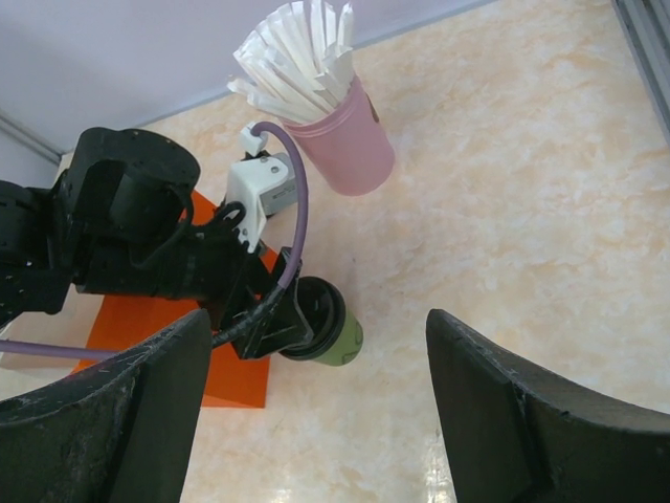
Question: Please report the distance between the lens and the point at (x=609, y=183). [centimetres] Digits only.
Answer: 51.5

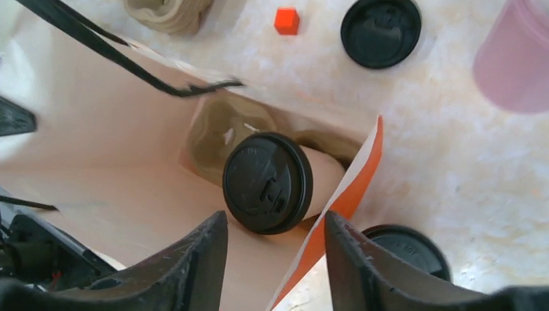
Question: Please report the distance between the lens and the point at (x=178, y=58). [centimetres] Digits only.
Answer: 52.2

